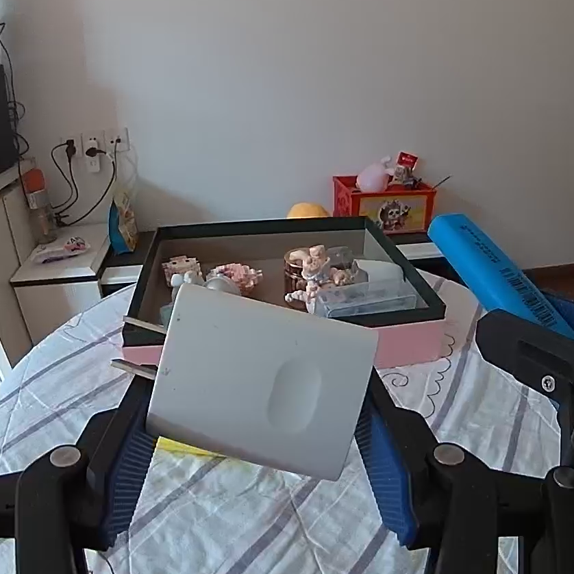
[request] I'm about to grab the white rectangular block. How wide is it? Report lengths in inches. Digits only.
[reply] 1.9
[request] The highlighter or the white rectangular block: which one is farther away from the camera?
[reply] highlighter
